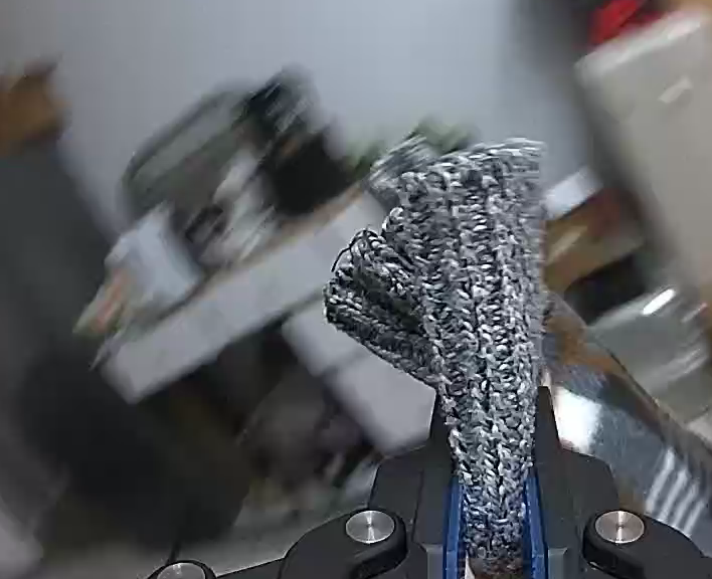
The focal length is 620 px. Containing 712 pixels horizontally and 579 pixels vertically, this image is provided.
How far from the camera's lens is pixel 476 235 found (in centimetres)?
10.7

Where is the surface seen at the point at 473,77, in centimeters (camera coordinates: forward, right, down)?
(151.7, 29.3, -54.9)

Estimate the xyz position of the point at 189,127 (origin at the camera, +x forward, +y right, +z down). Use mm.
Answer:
(1682, -489, -447)

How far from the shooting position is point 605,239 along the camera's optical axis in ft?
3.976

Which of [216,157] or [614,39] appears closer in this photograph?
[614,39]

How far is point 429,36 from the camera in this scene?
58.77 inches

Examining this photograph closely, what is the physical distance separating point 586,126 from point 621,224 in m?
0.396

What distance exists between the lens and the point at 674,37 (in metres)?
0.968

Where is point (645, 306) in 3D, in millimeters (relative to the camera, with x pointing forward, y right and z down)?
(1034, 520, 36)

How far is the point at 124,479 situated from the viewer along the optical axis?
5.923 ft

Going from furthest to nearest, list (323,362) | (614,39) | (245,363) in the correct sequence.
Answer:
1. (245,363)
2. (323,362)
3. (614,39)

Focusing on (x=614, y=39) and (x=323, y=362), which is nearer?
(x=614, y=39)

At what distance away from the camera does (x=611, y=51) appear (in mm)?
1069

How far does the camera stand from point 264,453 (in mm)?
1799

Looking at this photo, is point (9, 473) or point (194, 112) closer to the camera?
point (194, 112)

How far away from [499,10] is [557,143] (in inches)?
15.27

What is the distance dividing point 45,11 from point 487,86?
1.441m

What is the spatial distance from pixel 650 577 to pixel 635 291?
3.626 feet

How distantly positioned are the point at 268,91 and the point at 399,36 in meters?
0.457

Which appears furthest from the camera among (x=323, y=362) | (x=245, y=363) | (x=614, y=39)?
(x=245, y=363)

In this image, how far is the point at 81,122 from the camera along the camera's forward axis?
1.823m

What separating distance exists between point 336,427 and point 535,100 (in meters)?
1.023

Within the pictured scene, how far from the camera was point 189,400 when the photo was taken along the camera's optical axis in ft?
5.782
